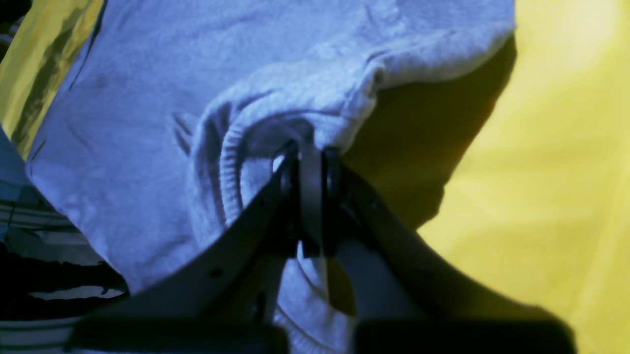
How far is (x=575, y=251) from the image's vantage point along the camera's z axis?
0.156 m

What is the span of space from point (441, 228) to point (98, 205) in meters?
0.369

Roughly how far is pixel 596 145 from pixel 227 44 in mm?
328

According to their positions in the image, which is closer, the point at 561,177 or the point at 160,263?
the point at 561,177

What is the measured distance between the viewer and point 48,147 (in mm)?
378

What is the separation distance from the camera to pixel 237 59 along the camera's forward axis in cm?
28.9

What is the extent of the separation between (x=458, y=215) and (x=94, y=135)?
1.395 feet

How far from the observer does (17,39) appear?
1.613 ft

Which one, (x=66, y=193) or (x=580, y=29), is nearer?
(x=580, y=29)

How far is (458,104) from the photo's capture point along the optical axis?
0.592 feet

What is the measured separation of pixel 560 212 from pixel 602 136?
0.053 metres

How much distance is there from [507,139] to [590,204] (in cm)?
5.9

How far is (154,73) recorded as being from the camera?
1.087 ft

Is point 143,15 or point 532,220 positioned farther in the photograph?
point 143,15

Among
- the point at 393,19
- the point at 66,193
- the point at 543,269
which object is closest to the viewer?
the point at 543,269

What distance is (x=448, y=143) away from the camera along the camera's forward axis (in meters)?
0.181

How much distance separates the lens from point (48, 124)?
0.388 m

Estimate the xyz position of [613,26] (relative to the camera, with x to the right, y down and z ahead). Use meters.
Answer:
(0.193, -0.099, 0.171)

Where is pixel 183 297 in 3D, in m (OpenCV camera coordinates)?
(-0.026, 0.023, 0.052)

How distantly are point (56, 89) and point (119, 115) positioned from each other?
0.573ft

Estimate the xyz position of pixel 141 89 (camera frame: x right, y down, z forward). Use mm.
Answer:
(-217, -109, 333)

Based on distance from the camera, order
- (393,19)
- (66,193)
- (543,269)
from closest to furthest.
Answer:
(543,269) < (393,19) < (66,193)

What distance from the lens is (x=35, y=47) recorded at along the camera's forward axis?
0.460 metres
